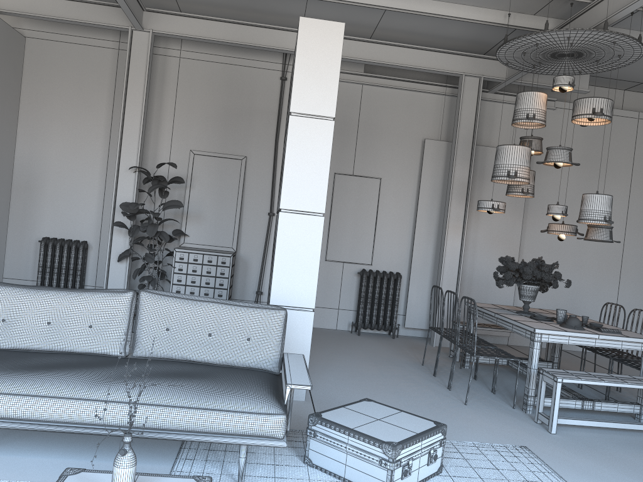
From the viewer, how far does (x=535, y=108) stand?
18.7 feet

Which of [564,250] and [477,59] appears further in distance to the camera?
[564,250]

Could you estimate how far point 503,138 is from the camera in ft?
28.3

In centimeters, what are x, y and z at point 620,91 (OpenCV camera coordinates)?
(496, -249, 925)

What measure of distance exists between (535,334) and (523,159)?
6.48 feet

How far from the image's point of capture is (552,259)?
8743mm

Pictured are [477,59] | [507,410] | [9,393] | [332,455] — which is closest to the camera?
[9,393]

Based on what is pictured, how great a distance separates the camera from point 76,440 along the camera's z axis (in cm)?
348

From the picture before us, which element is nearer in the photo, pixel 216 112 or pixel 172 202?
pixel 172 202

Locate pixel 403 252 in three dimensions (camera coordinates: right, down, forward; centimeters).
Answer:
(125, 18, 852)

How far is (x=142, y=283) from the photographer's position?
7.61 m

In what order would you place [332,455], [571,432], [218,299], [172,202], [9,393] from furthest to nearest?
1. [172,202]
2. [571,432]
3. [218,299]
4. [332,455]
5. [9,393]

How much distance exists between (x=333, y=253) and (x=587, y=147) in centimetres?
434

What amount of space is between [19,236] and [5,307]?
5.00m

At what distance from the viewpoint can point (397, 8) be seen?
6552 mm

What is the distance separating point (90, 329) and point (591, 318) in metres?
7.81

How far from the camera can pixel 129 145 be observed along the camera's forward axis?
747 centimetres

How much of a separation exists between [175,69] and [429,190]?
415 centimetres

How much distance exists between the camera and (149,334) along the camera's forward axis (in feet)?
12.1

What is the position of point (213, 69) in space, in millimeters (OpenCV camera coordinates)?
(-1580, -2520, 8170)

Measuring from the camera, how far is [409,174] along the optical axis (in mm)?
8490

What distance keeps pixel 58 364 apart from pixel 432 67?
6.35 metres

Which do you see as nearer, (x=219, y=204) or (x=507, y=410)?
(x=507, y=410)
